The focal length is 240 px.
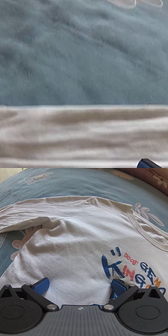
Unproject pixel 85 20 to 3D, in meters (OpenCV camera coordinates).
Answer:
(0.002, -0.081, 0.294)

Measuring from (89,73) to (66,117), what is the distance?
0.061 metres

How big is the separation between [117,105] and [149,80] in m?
0.057

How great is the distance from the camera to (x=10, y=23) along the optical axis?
26.1cm

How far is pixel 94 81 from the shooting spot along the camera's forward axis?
0.758ft

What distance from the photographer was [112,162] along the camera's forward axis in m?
0.180

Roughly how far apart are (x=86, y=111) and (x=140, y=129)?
5.3cm

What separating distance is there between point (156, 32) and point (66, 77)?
6.56 inches

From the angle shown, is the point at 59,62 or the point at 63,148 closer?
the point at 63,148

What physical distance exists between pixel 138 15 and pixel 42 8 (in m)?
0.144

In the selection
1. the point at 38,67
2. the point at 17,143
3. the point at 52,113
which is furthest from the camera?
the point at 38,67

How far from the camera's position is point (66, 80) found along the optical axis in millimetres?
224

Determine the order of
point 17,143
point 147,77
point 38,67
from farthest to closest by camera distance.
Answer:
point 147,77
point 38,67
point 17,143

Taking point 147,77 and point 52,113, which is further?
point 147,77

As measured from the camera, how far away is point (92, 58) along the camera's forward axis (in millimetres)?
252

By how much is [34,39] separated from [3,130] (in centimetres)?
11.7

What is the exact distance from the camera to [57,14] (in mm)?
290

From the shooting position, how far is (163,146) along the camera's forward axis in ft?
0.660

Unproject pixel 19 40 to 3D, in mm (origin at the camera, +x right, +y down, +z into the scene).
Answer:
(-68, -48, 246)

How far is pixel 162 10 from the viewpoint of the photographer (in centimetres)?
37.5

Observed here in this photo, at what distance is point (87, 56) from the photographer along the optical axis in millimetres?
253

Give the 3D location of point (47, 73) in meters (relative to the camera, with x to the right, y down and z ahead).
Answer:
(-0.035, -0.011, 0.225)
